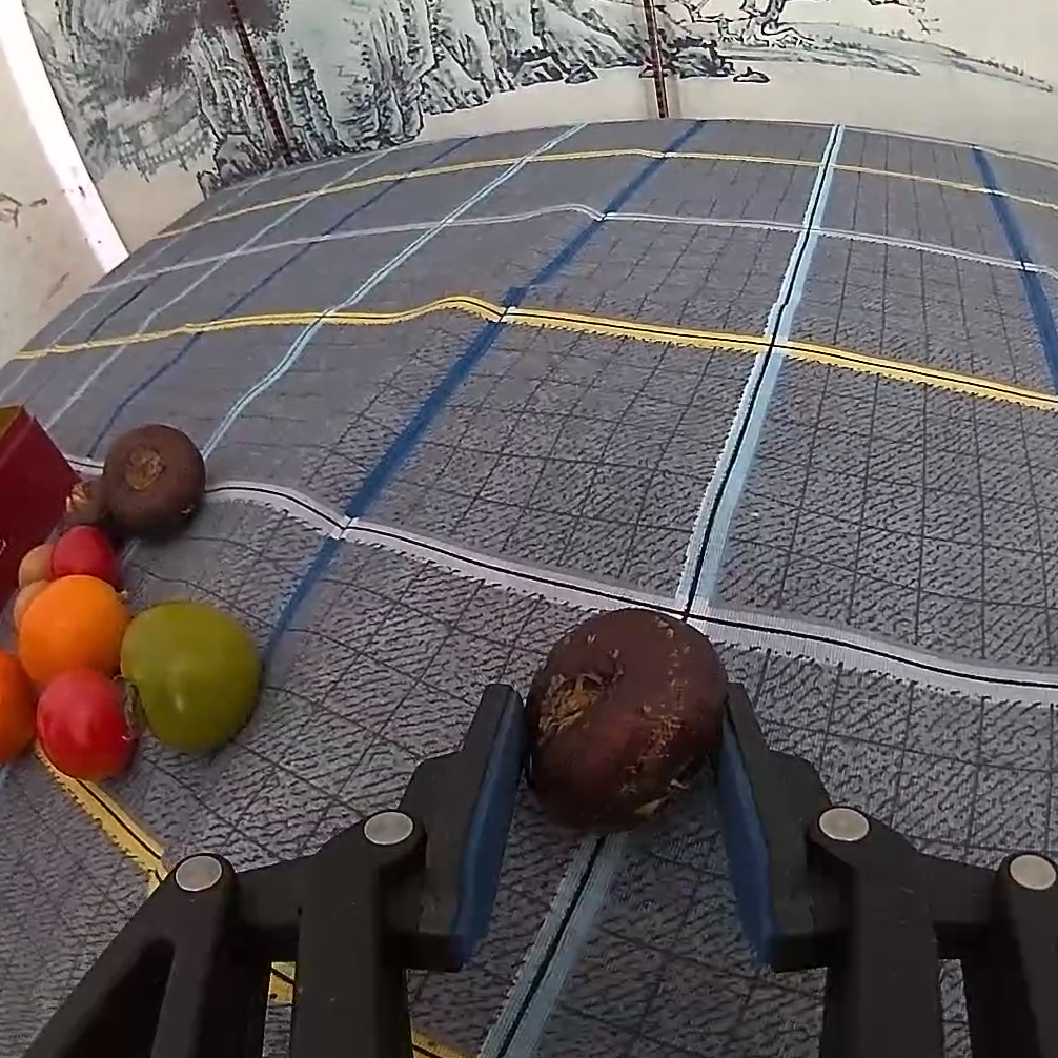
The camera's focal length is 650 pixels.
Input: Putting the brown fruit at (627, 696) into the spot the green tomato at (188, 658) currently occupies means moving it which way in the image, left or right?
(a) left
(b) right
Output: a
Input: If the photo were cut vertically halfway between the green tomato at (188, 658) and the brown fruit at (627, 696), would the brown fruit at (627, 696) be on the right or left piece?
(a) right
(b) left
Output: a
